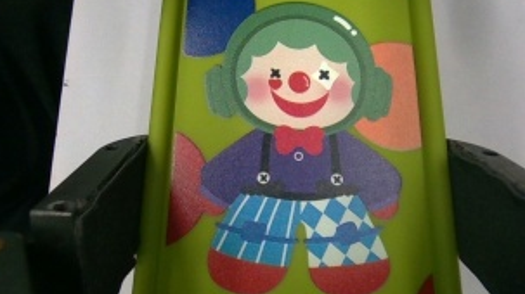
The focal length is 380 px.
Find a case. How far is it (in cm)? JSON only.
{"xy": [297, 137], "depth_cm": 8.2}
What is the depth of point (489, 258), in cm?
6.9
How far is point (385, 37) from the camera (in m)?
0.089
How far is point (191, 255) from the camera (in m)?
0.076
